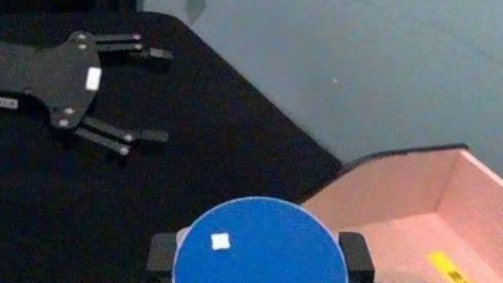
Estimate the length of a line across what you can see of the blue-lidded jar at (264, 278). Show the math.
Real span ≈ 4.5 cm
Opposite edges: (172, 278), (347, 278)
Span in the image = 347 − 172 = 175 px
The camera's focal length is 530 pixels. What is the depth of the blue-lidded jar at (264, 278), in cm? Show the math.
Depth = focal length × real span ÷ span in the image = 530 × 4.5 ÷ 175 = 13.6 cm
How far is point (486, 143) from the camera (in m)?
0.42
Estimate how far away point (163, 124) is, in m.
0.59
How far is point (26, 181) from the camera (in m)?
0.47
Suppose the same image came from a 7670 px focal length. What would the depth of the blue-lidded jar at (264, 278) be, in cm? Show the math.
Depth = focal length × real span ÷ span in the image = 7670 × 4.5 ÷ 175 = 197.2 cm
